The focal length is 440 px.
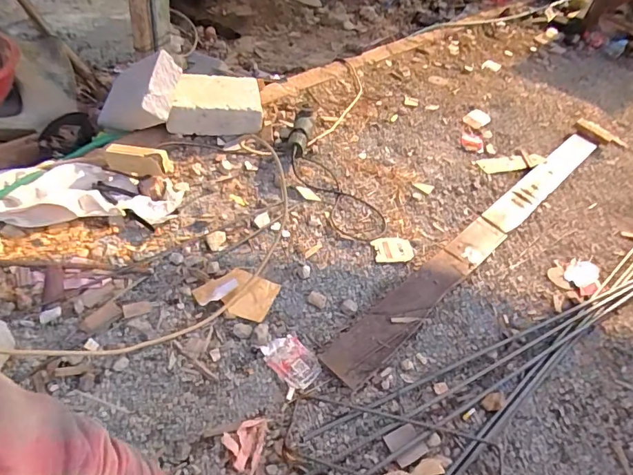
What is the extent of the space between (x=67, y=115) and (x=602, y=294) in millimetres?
1425

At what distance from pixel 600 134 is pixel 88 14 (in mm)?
1715

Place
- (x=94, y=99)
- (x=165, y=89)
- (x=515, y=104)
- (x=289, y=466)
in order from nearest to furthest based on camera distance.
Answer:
(x=289, y=466), (x=165, y=89), (x=94, y=99), (x=515, y=104)

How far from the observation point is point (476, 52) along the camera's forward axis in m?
1.860

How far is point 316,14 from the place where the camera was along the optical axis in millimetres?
2051

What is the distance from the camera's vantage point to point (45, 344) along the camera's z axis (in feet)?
2.595

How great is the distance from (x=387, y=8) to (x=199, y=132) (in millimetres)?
1383

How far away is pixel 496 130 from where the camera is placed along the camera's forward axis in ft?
4.800

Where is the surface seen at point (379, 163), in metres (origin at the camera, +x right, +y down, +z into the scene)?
(0.183, -0.213, 1.284)

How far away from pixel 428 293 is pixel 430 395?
0.223m

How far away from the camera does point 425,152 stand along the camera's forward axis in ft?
4.450

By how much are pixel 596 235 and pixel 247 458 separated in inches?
41.31

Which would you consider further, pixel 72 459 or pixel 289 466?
pixel 289 466

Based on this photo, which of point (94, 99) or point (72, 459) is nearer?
point (72, 459)

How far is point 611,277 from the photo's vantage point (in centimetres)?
107.0

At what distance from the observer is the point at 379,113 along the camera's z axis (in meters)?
1.471

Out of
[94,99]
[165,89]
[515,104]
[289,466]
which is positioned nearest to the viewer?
[289,466]

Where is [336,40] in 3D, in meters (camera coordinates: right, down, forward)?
(0.092, -0.895, 2.012)

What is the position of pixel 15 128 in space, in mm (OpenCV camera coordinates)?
(-780, -282, 1148)

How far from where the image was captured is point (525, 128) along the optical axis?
149.2 cm

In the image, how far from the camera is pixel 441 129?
1.442 m

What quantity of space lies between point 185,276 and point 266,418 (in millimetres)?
343

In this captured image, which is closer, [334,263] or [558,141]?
[334,263]
